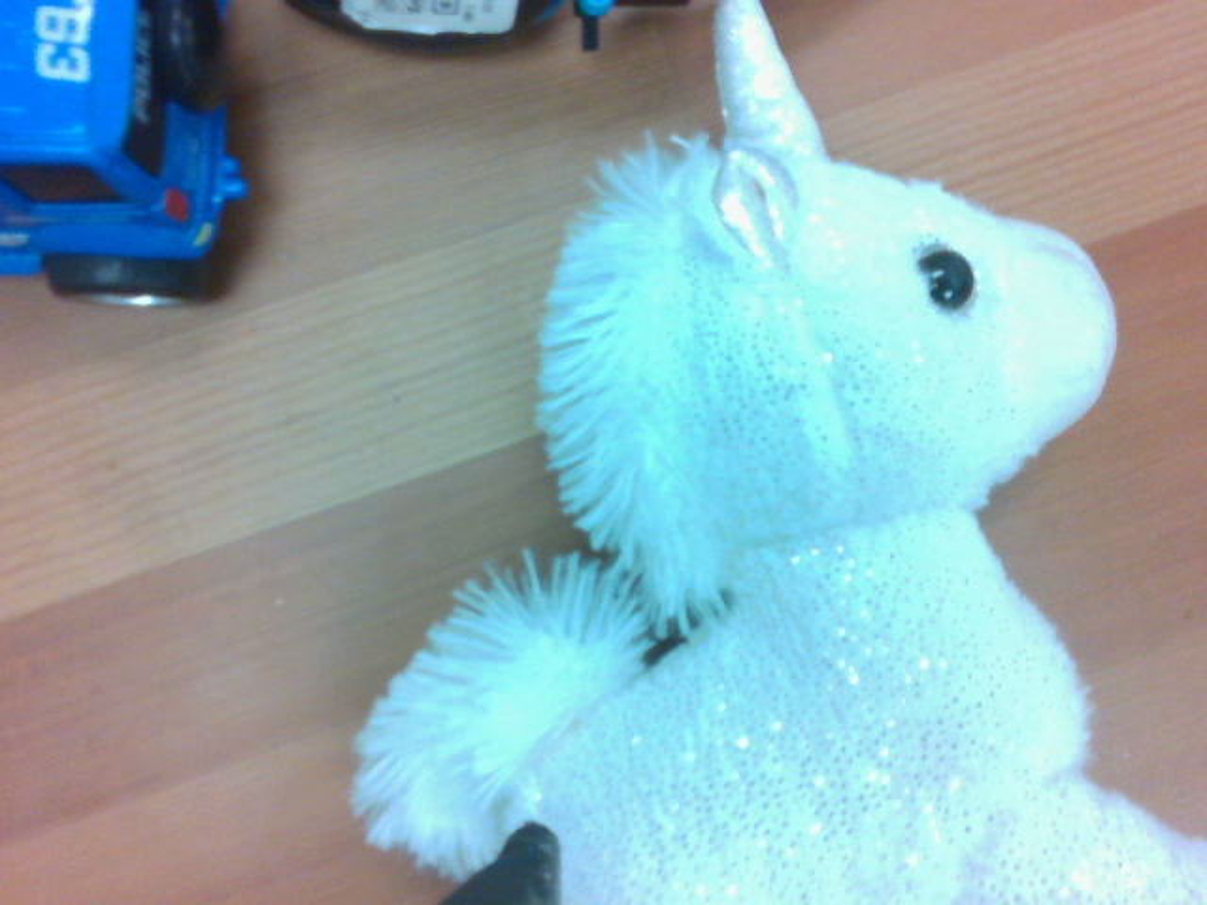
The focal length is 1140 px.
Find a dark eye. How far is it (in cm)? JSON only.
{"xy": [949, 272], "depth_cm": 19.6}
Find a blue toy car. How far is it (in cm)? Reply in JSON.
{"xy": [119, 178], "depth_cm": 19.2}
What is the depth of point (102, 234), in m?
0.212
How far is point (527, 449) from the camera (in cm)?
24.0
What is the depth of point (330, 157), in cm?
24.1
